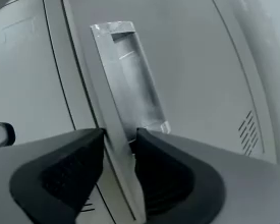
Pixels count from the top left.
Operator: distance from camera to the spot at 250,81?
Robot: 9.6 inches.
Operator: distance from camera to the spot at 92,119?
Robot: 8.6 inches.
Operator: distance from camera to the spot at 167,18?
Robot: 8.2 inches.
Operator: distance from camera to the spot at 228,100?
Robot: 9.6 inches.
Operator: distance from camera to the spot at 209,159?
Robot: 3.1 inches.
